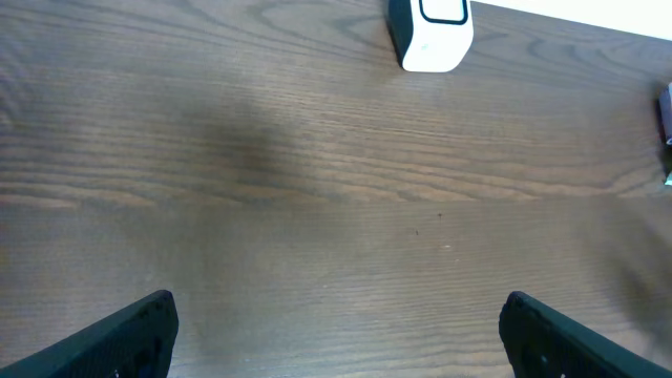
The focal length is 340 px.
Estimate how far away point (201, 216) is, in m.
0.31
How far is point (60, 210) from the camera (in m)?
0.28
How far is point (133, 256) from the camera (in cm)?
28.2
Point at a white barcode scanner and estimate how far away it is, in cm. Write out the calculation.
Pixel: (431, 22)
Edges: (392, 36), (473, 36)
Apparent span = 473 − 392 = 81 px
Real span ≈ 10.3 cm
Distance = focal length × real span / apparent span = 340 × 10.3 / 81 = 43.2 cm
